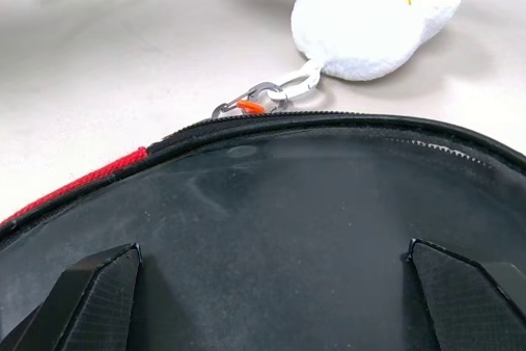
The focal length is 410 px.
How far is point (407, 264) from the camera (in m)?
0.104
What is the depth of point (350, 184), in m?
0.117
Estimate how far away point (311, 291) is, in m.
0.100
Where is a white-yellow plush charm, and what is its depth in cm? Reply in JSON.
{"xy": [360, 24], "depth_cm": 14.7}
